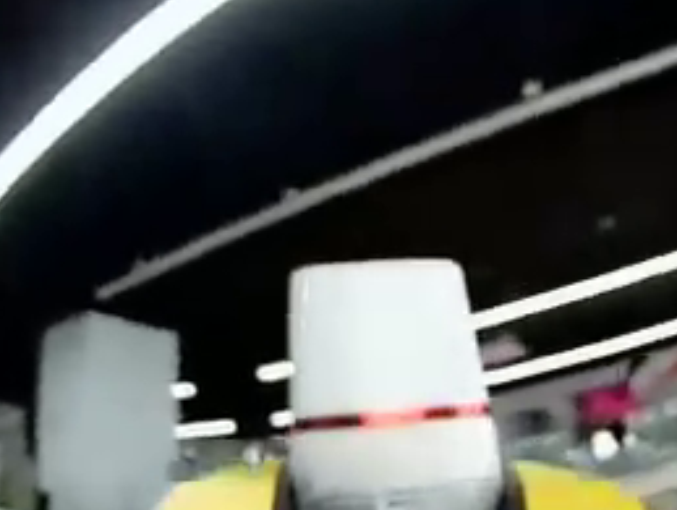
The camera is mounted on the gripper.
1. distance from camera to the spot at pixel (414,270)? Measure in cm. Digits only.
11.1
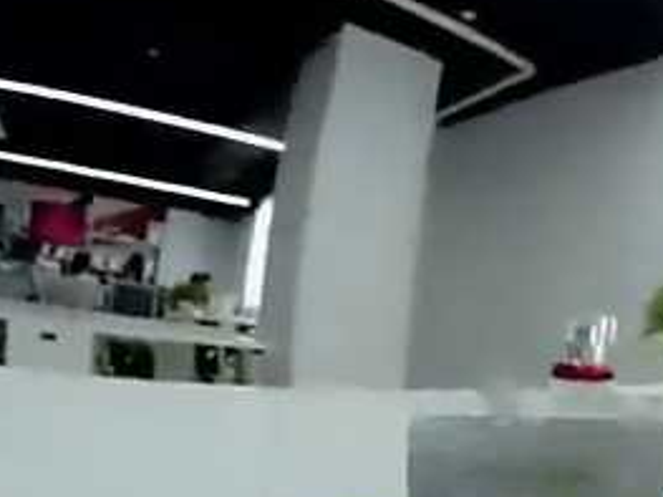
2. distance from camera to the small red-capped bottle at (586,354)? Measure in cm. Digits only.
32.7
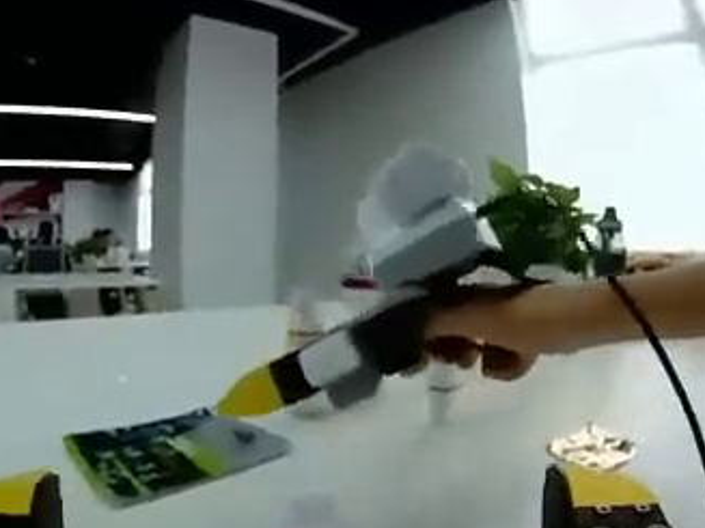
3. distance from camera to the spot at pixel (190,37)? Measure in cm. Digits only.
264.2
